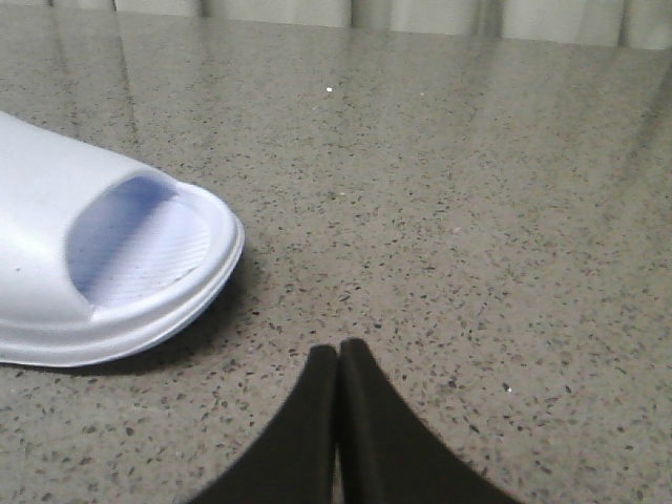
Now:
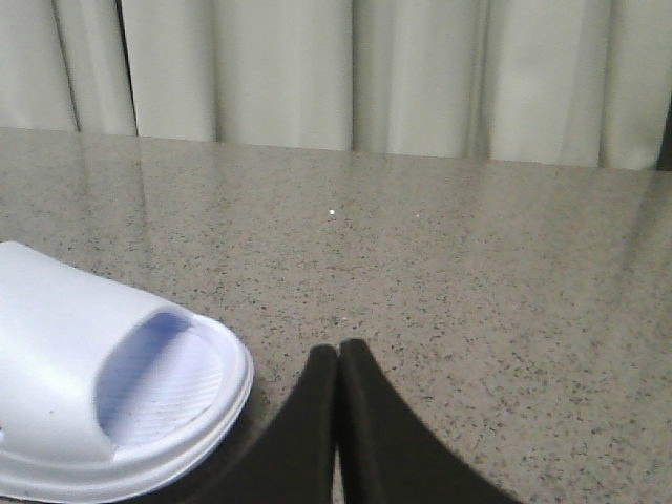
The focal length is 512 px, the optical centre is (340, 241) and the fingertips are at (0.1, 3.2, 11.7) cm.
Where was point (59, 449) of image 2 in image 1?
[31, 309]
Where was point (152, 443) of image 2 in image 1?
[134, 303]
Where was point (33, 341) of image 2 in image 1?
out of view
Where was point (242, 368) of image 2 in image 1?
[230, 232]
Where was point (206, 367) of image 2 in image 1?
[193, 234]
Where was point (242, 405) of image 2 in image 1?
[231, 268]
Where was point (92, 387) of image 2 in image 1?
[62, 245]
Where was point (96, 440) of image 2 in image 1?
[71, 300]
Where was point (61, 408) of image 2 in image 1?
[28, 266]
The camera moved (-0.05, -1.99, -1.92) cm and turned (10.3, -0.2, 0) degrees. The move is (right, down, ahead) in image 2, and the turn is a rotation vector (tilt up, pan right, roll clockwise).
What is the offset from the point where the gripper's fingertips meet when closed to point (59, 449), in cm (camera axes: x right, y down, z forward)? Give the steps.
Match in image 1: (31, 309)
Lens distortion: small
Without the rotation = (31, 309) rotated by (-10.3, 0.2, 0) degrees = (21, 406)
Shift in y = 406 - 449 = -43 px
Pixels from centre = 406 - 241 = 165 px
Depth = (focal length × move down - pixels from centre × move ahead) / shift = (512 × (-1.99) - 165 × (-1.92)) / (-43) = (-1018.88 - (-316.8)) / (-43) = -702.08 / (-43) = 16.3 cm
Right of the camera = (x - centre x) × depth / focal length = (59 - 340) × 16.3 / 512 = -8.9 cm
Down from the camera = (y - centre y) × depth / focal length = (449 - 241) × 16.3 / 512 = 6.6 cm
Offset = (right, down, depth) - fingertips = (-8.9, 6.6, 16.3) - (0.1, 3.2, 11.7) = (-9.0, 3.4, 4.6) cm
Would the fingertips close on that exact spot? no
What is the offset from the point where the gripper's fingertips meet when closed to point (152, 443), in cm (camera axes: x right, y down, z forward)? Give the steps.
Match in image 1: (134, 303)
Lens distortion: small
Without the rotation = (134, 303) rotated by (-10.3, 0.2, 0) degrees = (128, 399)
Shift in y = 399 - 443 = -44 px
Pixels from centre = 399 - 241 = 158 px
Depth = (focal length × move down - pixels from centre × move ahead) / shift = (512 × (-1.99) - 158 × (-1.92)) / (-44) = (-1018.88 - (-303.36)) / (-44) = -715.52 / (-44) = 16.3 cm
Right of the camera = (x - centre x) × depth / focal length = (152 - 340) × 16.3 / 512 = -6.0 cm
Down from the camera = (y - centre y) × depth / focal length = (443 - 241) × 16.3 / 512 = 6.4 cm
Offset = (right, down, depth) - fingertips = (-6.0, 6.4, 16.3) - (0.1, 3.2, 11.7) = (-6.1, 3.2, 4.6) cm
Would the fingertips close on that exact spot? no
